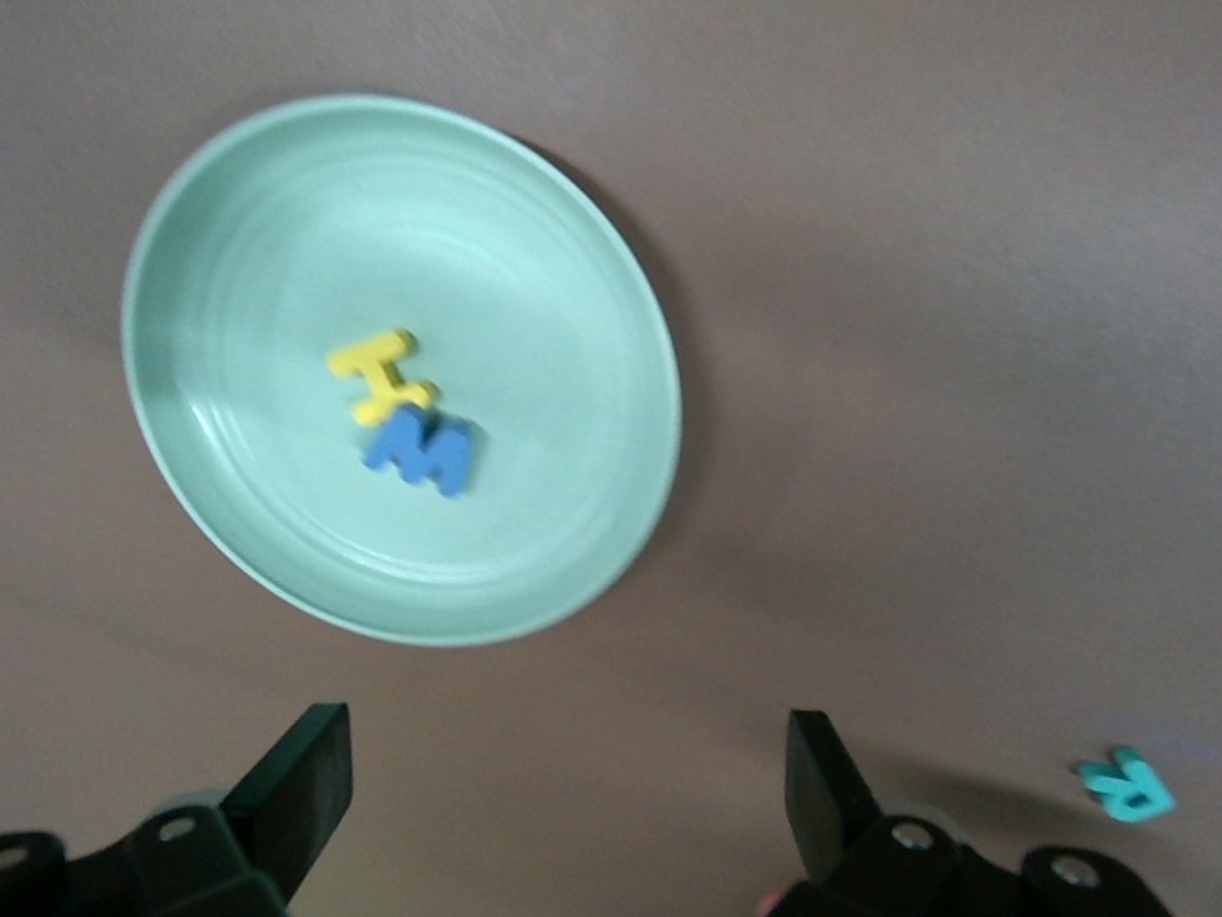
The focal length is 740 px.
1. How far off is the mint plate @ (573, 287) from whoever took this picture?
About 25.6 centimetres
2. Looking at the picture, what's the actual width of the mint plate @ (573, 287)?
About 19.8 centimetres
